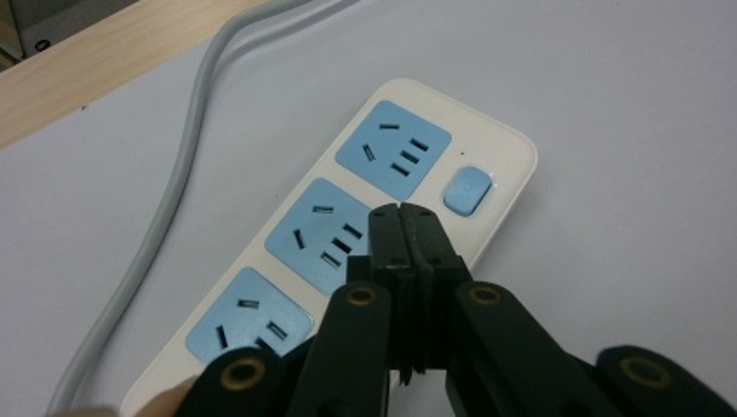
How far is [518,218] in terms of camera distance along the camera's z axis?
0.531 feet

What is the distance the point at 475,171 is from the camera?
136mm

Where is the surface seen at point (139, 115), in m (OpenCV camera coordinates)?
(-0.127, -0.052, 0.208)

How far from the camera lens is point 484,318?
6.4 cm

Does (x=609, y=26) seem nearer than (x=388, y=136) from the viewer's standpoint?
No

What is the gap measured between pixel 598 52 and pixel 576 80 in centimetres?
2.2

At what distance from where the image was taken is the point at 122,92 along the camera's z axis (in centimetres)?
21.7

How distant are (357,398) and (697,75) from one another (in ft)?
0.728

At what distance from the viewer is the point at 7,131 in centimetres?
24.4

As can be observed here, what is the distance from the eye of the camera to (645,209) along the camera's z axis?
15.7cm

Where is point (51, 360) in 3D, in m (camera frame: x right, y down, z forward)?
(-0.138, 0.066, 0.163)

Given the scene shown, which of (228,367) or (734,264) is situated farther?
(734,264)

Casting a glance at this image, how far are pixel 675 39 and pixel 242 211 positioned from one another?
0.230m

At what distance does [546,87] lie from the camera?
18.4 centimetres

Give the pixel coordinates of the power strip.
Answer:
[348, 252]

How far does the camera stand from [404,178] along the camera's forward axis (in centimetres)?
14.0

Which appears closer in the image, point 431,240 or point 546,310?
point 431,240

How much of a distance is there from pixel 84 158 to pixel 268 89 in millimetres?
106
